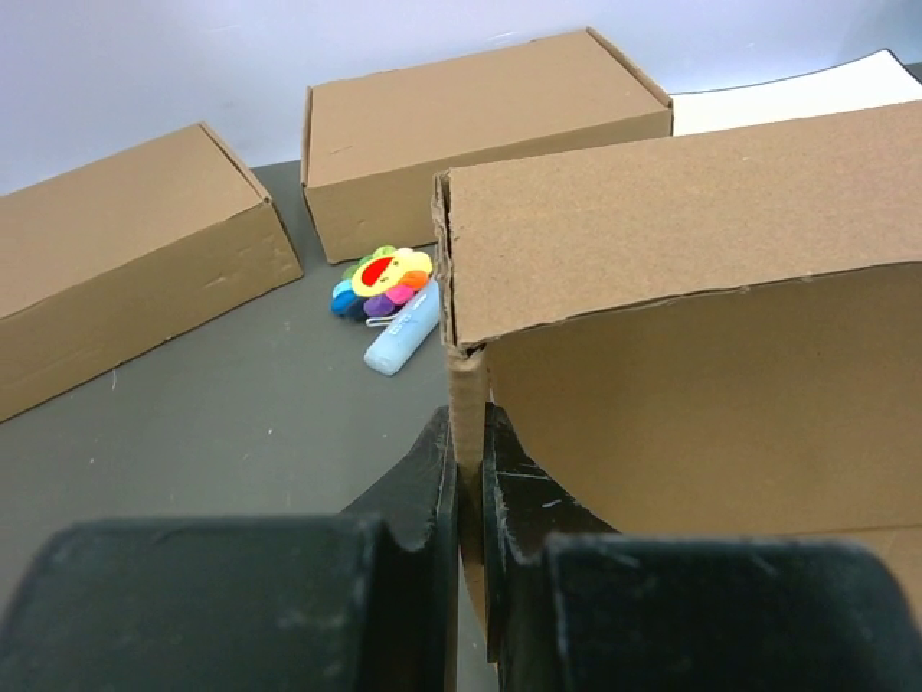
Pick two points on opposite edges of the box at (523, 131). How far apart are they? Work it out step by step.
Real size ≈ 25.9 cm
Edge pixels: (301, 179), (669, 101)
Apparent size = √((669 − 301)² + (179 − 101)²) = 376 px
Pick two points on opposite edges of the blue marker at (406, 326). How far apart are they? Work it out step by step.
Real size ≈ 2.2 cm
Edge pixels: (395, 317), (423, 340)
Apparent size = √((423 − 395)² + (340 − 317)²) = 36 px
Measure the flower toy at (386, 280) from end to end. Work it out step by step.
Real size ≈ 7.1 cm
Edge pixels: (335, 313), (426, 255)
Apparent size = √((426 − 335)² + (313 − 255)²) = 108 px
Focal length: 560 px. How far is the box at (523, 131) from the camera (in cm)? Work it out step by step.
Distance = focal length × real size ÷ apparent size = 560 × 25.9 ÷ 376 = 38.6 cm
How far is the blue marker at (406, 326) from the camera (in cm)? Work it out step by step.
Distance = focal length × real size ÷ apparent size = 560 × 2.2 ÷ 36 = 34.2 cm
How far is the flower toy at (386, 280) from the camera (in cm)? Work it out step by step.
Distance = focal length × real size ÷ apparent size = 560 × 7.1 ÷ 108 = 36.8 cm
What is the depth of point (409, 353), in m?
0.33
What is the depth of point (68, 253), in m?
0.36
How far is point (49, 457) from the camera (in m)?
0.32
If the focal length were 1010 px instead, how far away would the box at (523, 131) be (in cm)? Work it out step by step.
Distance = focal length × real size ÷ apparent size = 1010 × 25.9 ÷ 376 = 69.6 cm
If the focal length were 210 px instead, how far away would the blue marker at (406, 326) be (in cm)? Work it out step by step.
Distance = focal length × real size ÷ apparent size = 210 × 2.2 ÷ 36 = 12.8 cm
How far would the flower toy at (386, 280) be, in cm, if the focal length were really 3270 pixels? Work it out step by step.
Distance = focal length × real size ÷ apparent size = 3270 × 7.1 ÷ 108 = 215.0 cm
